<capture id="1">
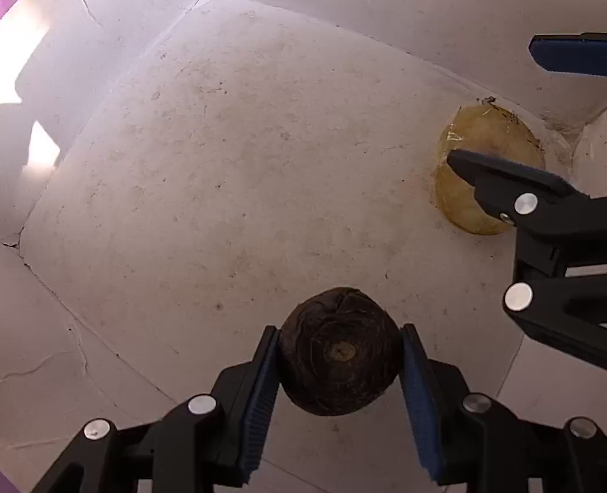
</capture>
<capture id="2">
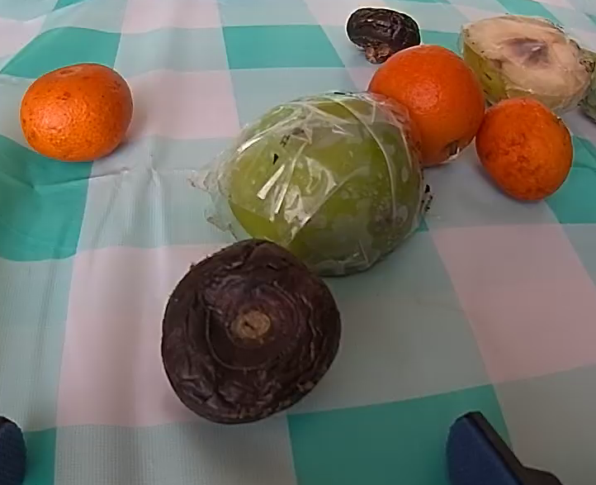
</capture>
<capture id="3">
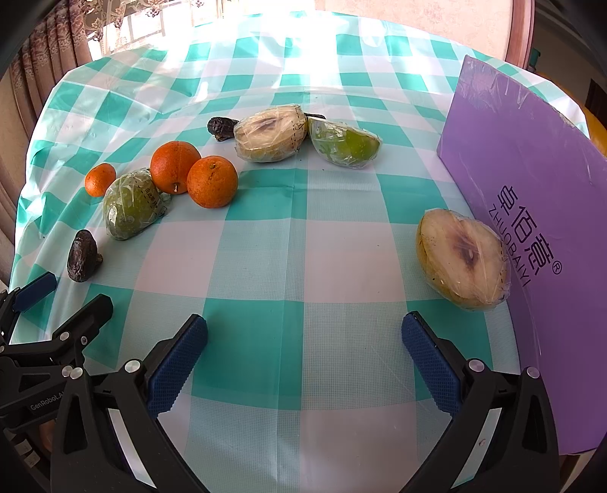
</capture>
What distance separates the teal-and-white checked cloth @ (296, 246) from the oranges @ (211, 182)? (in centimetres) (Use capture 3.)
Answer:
approximately 6.9 cm
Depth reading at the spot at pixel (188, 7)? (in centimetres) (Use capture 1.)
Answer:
approximately 22.3 cm
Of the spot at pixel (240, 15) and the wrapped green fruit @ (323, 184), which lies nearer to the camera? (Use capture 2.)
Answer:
the wrapped green fruit @ (323, 184)
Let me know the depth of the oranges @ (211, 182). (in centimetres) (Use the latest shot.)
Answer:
approximately 13.8 cm
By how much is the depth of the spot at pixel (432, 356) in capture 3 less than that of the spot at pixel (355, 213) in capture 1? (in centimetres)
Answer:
10.0 cm
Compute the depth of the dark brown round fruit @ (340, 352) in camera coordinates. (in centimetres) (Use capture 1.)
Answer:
approximately 10.6 cm
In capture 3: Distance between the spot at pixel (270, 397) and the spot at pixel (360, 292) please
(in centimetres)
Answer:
approximately 7.2 cm
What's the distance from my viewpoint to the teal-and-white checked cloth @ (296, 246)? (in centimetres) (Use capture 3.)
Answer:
approximately 14.1 cm
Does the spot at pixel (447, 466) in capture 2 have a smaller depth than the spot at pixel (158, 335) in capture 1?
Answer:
yes
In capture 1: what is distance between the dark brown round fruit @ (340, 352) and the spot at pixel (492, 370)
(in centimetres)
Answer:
approximately 9.2 cm
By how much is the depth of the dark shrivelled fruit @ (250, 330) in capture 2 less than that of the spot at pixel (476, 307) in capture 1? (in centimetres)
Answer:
4.8 cm
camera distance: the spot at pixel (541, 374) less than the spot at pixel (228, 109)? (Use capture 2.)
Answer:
yes
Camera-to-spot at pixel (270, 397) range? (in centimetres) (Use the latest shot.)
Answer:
approximately 9.4 cm
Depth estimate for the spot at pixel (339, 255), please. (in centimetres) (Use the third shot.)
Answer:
approximately 13.8 cm
